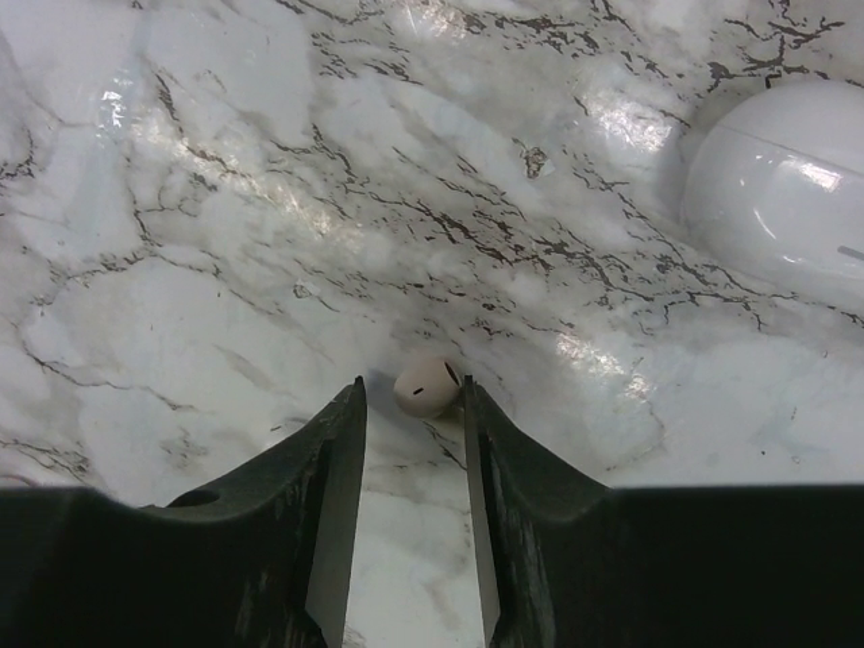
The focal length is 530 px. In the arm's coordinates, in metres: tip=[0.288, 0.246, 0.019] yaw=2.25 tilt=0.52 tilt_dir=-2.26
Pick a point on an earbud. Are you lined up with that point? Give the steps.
Earbud: at (427, 388)
Where the gripper would land: (414, 396)
Gap right in the image ≈ 0.004 m
Gap up in the image ≈ 0.003 m
Image right, in the arm's axes = (cos(yaw), sin(yaw)) = (cos(2.25), sin(2.25)) = (-0.628, 0.778)
Image up, in the arm's axes = (-sin(yaw), cos(yaw)) = (-0.778, -0.628)
Move = gap right × image right + gap up × image up = 0.004 × (-0.628, 0.778) + 0.003 × (-0.778, -0.628) = (-0.005, 0.001) m
Goal = tip + move = (0.288, 0.246) + (-0.005, 0.001) = (0.283, 0.247) m
Length of the move = √((-0.005)² + 0.001²) = 0.005 m
Lined up (within 0.02 m)? 0.005 < 0.02, so yes
